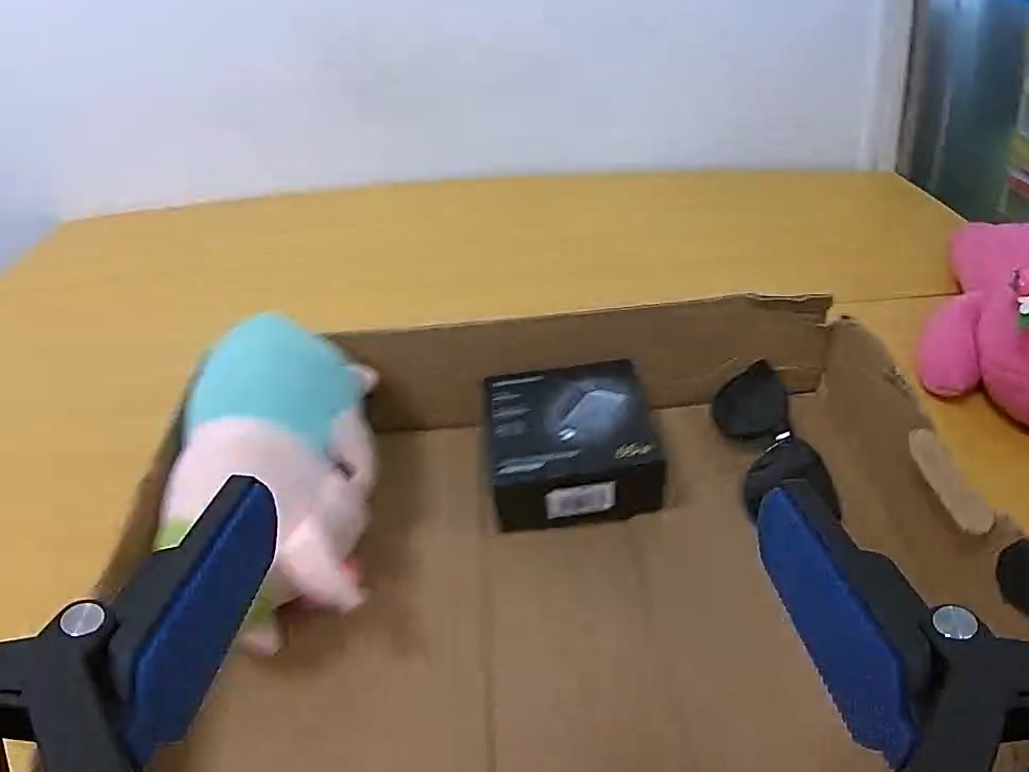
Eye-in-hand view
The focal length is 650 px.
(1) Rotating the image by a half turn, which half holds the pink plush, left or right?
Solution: left
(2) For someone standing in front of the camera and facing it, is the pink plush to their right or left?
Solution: left
